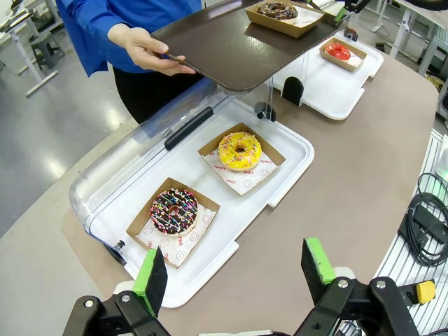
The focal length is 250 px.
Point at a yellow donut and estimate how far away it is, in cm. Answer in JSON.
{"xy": [239, 148], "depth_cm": 54.7}
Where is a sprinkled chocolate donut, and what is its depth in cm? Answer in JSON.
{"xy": [173, 213], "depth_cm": 46.3}
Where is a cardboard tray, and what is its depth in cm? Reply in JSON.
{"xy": [285, 27], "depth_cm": 44.7}
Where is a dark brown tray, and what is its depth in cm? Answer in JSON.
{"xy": [239, 52], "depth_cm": 42.8}
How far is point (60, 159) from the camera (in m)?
1.71
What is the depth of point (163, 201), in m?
0.48
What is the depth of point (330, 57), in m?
0.72
